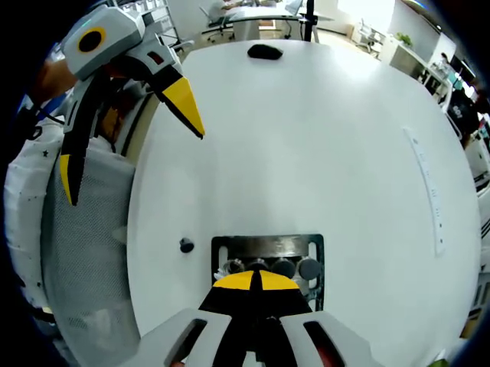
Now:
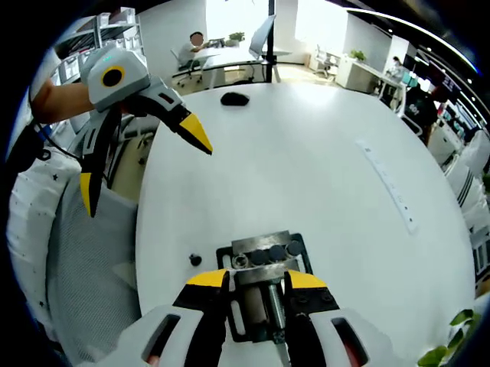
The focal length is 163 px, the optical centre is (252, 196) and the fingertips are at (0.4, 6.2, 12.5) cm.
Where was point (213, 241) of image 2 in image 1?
[211, 229]
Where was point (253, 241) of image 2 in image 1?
[258, 244]
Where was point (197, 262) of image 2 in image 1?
[188, 249]
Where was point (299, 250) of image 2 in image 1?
[315, 273]
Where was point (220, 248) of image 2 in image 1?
[218, 236]
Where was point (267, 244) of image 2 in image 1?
[275, 251]
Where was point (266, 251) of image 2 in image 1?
[272, 263]
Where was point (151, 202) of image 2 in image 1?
[152, 172]
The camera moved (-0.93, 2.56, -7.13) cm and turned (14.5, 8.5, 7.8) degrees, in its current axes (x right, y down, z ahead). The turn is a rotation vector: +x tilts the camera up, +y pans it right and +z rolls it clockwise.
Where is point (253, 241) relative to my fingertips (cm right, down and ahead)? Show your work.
Same point in image 1: (258, 244)
Lens distortion: small
Without the rotation = (258, 244) rotated by (-14.5, -8.5, -7.8) degrees = (243, 294)
Parallax in y = 294 - 241 = 53 px
Pixels from centre = 294 - 196 = 98 px
Depth = (focal length × move down - pixels from centre × move ahead) / parallax = (163 × 2.56 - 98 × (-7.13)) / 53 = (417.28 - (-698.74)) / 53 = 1116.02 / 53 = 21.1 cm
Right of the camera ≈ 0.1 cm
Down from the camera ≈ 6.1 cm
From the fingertips = (right, down, depth) - fingertips = (0.1, 6.1, 21.1) - (0.4, 6.2, 12.5) = (-0.3, -0.1, 8.6) cm
If I closed now, would that point be between the fingertips? no
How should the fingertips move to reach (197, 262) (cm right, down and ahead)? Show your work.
Same point in image 1: (188, 249)
Lens distortion: small
Without the rotation = (188, 249) rotated by (-14.5, -8.5, -7.8) degrees = (159, 319)
Parallax in y = 319 - 262 = 57 px
Pixels from centre = 319 - 196 = 123 px
Depth = (focal length × move down - pixels from centre × move ahead) / parallax = (163 × 2.56 - 123 × (-7.13)) / 57 = (417.28 - (-876.99)) / 57 = 1294.27 / 57 = 22.7 cm
Right of the camera ≈ -8.6 cm
Down from the camera ≈ 10.1 cm
From the fingertips = (right, down, depth) - fingertips = (-8.6, 10.1, 22.7) - (0.4, 6.2, 12.5) = (-9.0, 3.9, 10.2) cm
If I closed now, would that point be between the fingertips? no
